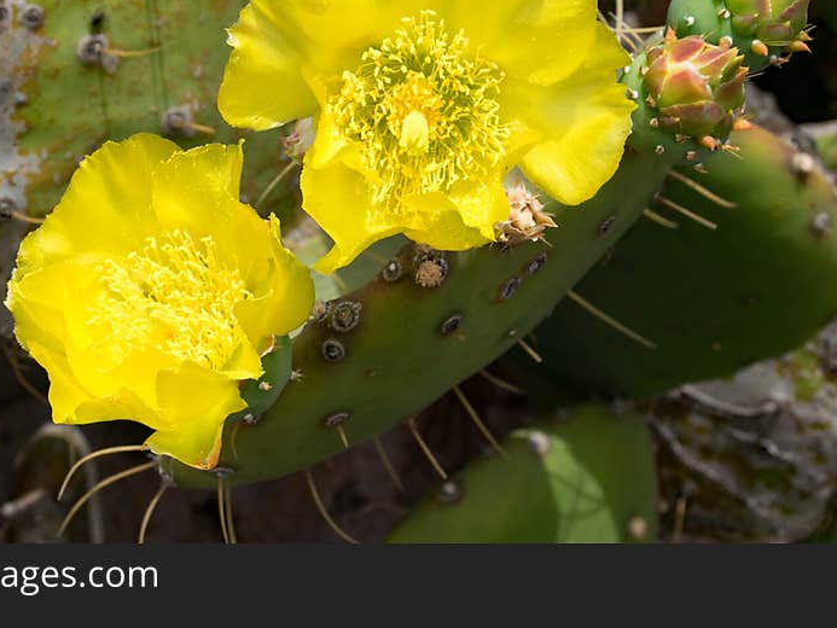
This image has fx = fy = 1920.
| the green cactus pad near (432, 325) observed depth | 40 centimetres |
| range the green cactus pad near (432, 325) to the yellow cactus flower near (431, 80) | 7 centimetres |
